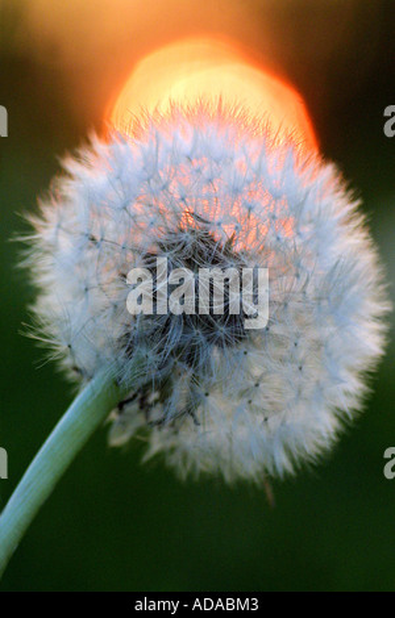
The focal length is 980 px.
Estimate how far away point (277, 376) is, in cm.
11.5
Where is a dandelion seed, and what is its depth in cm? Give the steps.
Position in the image: (208, 229)
Edge pixels: (98, 140), (327, 447)
Size in the image = sqrt((327 - 98)^2 + (447 - 140)^2) = 383 px
Actual size: about 4.5 cm
Distance from the camera = focal length * actual size / size in the image = 980 * 4.5 / 383 = 11.5 cm
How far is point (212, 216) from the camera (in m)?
0.112
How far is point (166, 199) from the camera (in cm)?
11.2
